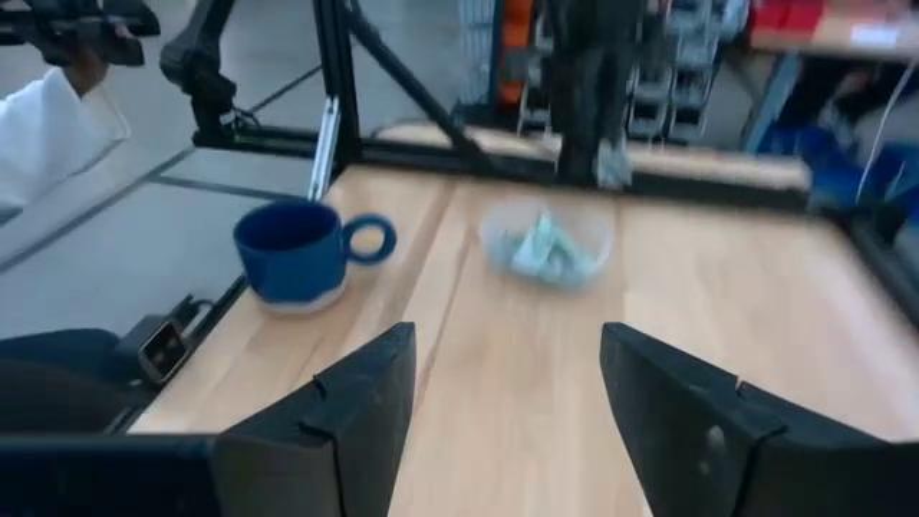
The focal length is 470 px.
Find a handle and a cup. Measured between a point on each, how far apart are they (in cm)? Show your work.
Handle: at (365, 221), depth ≈ 50.0 cm
Cup: at (292, 236), depth ≈ 50.7 cm
Difference in the image plane ≈ 8.3 cm
Depth difference = 50.7 - 50.0 = 0.7 cm
Distance = sqrt(difference in the image plane^2 + depth difference^2) = sqrt(8.3^2 + 0.7^2) = 8.3 cm
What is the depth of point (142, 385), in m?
0.41
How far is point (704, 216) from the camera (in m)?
0.66
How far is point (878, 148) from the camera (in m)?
2.38
